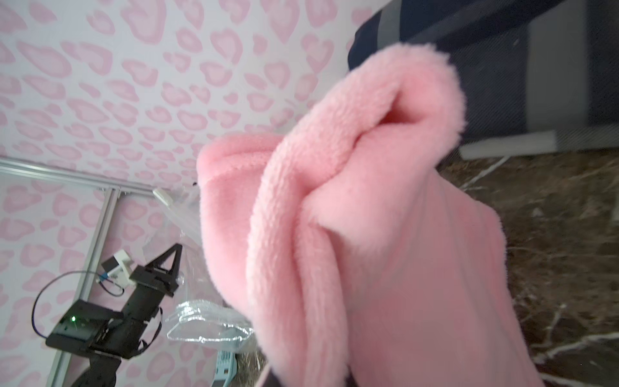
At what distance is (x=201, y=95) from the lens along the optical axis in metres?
0.52

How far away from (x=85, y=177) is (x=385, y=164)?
0.98 meters

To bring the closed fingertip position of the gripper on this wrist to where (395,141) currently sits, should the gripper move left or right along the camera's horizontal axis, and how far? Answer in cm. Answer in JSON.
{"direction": "right", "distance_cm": 2.4}

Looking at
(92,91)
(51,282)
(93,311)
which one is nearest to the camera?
(93,311)

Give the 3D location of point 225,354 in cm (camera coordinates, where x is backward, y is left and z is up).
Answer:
(-66.4, 25.1, -45.9)

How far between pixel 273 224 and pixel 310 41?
48.1cm

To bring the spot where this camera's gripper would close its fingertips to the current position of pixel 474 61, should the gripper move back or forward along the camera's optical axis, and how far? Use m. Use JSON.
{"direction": "forward", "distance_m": 0.121}

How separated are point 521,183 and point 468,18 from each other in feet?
0.56

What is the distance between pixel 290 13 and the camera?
1.300 feet

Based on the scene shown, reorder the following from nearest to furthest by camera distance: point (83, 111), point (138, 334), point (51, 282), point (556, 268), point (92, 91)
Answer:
point (556, 268) < point (138, 334) < point (92, 91) < point (83, 111) < point (51, 282)

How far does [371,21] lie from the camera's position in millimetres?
323

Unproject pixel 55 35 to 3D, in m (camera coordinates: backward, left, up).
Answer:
(-0.393, 0.457, 0.268)

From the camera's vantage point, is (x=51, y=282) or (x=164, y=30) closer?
(x=164, y=30)

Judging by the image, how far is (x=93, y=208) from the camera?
27.83 inches

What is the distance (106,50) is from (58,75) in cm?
13.5

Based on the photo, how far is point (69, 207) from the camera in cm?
67.3

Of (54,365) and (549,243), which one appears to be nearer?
(549,243)

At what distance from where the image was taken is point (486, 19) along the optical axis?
213mm

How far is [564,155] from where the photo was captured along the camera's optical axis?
0.698 feet

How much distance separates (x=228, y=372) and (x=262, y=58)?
2.509 ft

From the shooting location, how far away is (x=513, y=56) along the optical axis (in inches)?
7.65

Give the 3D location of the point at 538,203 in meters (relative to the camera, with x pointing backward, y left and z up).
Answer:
(-0.219, -0.235, -0.009)

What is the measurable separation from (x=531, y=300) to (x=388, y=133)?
27.0 cm

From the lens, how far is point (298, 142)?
61 mm

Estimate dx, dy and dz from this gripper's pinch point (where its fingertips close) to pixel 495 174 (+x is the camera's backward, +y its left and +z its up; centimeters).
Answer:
(-15.5, -21.7, 7.2)

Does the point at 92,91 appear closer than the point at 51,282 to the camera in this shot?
Yes

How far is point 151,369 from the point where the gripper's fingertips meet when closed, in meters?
0.87
